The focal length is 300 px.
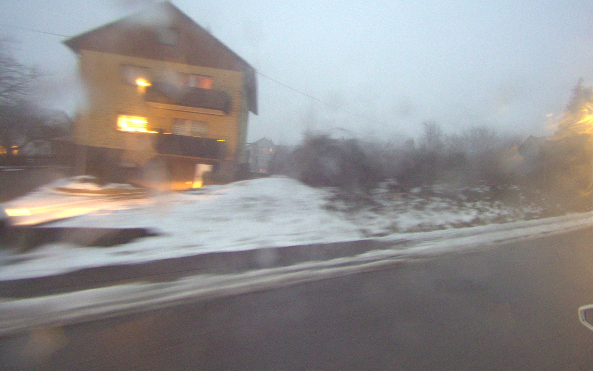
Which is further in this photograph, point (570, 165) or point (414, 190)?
point (570, 165)

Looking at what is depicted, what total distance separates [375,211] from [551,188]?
16797 millimetres

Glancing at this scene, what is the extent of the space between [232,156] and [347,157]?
8542mm

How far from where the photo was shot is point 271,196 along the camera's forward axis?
8.46 m

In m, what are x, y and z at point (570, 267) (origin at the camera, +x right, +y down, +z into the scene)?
(5.40, 1.52, 6.03)

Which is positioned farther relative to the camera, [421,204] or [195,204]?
[421,204]

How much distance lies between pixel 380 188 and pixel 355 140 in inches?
72.6

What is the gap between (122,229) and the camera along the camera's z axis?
5998mm

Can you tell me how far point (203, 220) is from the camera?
7.06 m

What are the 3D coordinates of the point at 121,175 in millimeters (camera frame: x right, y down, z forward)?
(-10787, -706, 18522)

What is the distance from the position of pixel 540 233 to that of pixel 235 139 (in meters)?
15.9

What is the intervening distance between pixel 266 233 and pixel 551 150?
25.9 m

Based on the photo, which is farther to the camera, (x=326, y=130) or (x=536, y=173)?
(x=536, y=173)

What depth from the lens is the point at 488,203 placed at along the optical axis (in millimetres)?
14100

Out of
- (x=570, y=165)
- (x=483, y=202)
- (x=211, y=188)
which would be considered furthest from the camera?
(x=570, y=165)

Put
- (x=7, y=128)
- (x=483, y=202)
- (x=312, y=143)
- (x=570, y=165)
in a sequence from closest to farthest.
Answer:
(x=312, y=143)
(x=483, y=202)
(x=7, y=128)
(x=570, y=165)

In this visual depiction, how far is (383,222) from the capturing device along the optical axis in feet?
30.8

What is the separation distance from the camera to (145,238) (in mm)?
6078

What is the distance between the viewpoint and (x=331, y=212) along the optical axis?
882 centimetres

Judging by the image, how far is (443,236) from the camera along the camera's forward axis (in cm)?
858

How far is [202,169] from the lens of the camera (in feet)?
49.3

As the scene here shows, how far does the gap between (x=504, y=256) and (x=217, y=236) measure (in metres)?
6.49

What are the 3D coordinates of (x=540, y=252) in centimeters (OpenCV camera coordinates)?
(592, 151, 745)
